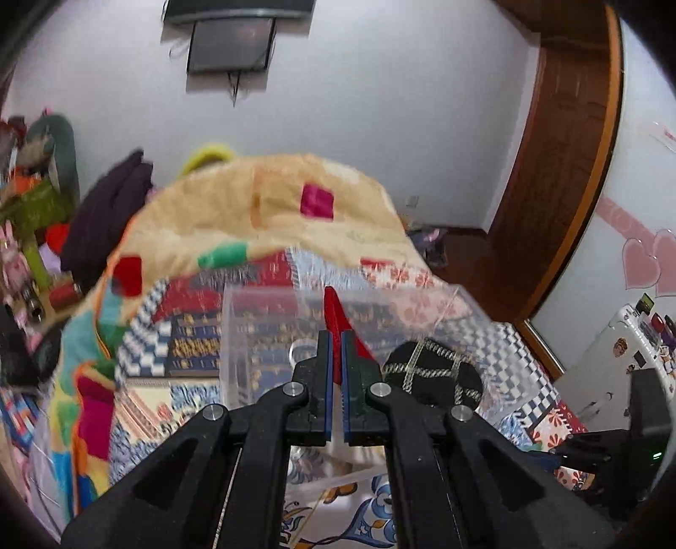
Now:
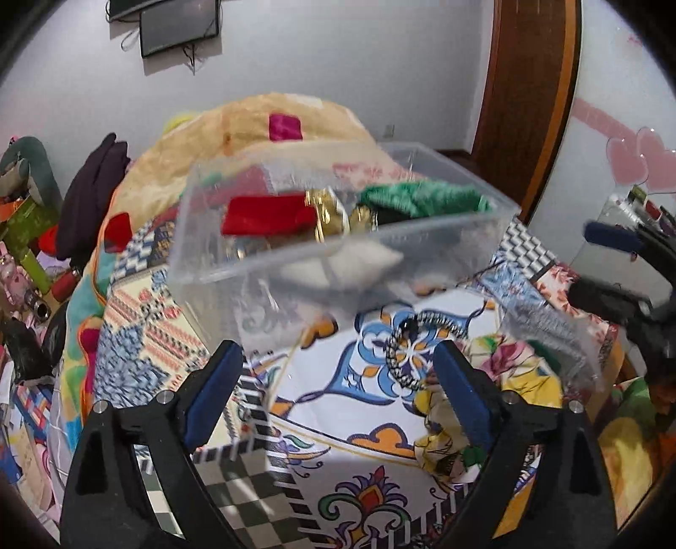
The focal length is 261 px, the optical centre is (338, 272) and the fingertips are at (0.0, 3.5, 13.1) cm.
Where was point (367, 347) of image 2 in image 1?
[379, 504]
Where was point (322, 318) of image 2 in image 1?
[345, 481]
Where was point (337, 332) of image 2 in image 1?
[356, 491]
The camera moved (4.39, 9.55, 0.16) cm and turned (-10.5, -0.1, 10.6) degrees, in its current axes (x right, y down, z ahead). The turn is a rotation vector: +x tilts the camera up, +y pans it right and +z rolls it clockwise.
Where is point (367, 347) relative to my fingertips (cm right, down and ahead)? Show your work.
In image 1: (379, 504)
Lens distortion: too large to triangulate
Depth by eye ≈ 17.0 cm
Right of the camera ≈ 2.0 cm
Down from the camera ≈ 5.1 cm
From the fingertips = (right, down, depth) - fingertips = (2.0, 5.1, 17.0) - (0.0, 3.5, 13.1) = (2.0, 1.6, 3.9) cm
Is that point where the fingertips would close? no
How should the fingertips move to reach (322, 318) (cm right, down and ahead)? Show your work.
In image 1: (345, 481)
Lens distortion: too large to triangulate
Depth by eye ≈ 17.5 cm
Right of the camera = (x - centre x) × depth / focal length = (322 - 338) × 17.5 / 261 = -1.1 cm
Down from the camera = (y - centre y) × depth / focal length = (318 - 272) × 17.5 / 261 = 3.1 cm
From the fingertips = (right, down, depth) - fingertips = (-1.1, 3.1, 17.5) - (0.0, 3.5, 13.1) = (-1.1, -0.4, 4.4) cm
Is that point where the fingertips would close? no
